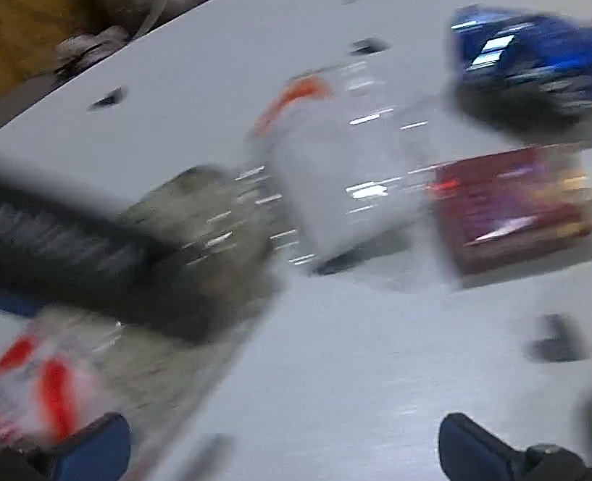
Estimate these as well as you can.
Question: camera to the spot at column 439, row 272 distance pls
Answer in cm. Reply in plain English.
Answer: About 25.6 centimeters from the camera.

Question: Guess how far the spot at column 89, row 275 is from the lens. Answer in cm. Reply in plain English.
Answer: Approximately 10.4 centimeters.

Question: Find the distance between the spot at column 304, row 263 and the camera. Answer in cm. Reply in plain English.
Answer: About 27.3 centimeters.

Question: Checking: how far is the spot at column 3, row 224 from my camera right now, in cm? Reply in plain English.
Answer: 9.4 centimeters or so.

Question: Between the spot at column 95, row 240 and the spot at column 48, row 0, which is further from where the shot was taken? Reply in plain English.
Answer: My answer is the spot at column 48, row 0.

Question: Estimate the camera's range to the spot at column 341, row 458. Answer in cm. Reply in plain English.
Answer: About 20.3 centimeters.

